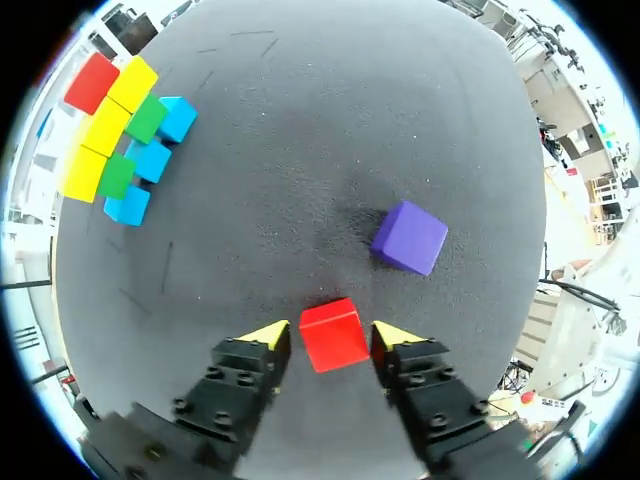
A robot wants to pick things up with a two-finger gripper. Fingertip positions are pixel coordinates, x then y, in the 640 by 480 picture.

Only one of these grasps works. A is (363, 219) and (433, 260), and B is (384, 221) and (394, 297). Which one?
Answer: A

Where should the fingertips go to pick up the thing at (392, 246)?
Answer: [[342, 265], [444, 212]]

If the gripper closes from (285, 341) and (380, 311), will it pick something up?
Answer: Yes

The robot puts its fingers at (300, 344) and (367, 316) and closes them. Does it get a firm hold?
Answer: Yes

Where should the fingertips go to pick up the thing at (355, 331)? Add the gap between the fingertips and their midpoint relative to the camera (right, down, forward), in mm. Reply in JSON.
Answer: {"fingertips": [[292, 339], [373, 315]], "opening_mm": 52, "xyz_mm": [2, 51, 120]}

